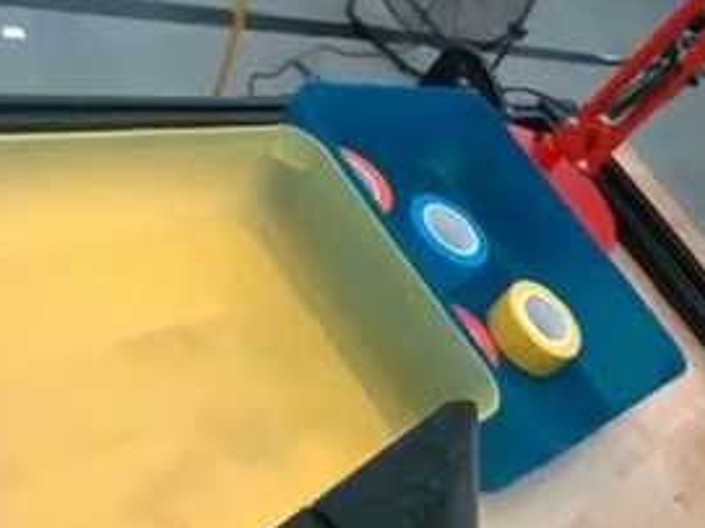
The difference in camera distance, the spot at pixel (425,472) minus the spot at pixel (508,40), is -2604 mm.
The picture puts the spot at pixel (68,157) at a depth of 384 mm.
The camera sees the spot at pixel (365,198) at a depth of 457 mm.
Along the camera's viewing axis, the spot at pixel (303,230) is 481 mm out.
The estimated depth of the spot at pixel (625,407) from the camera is 556 mm.
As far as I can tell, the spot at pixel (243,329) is 444 mm from the camera.
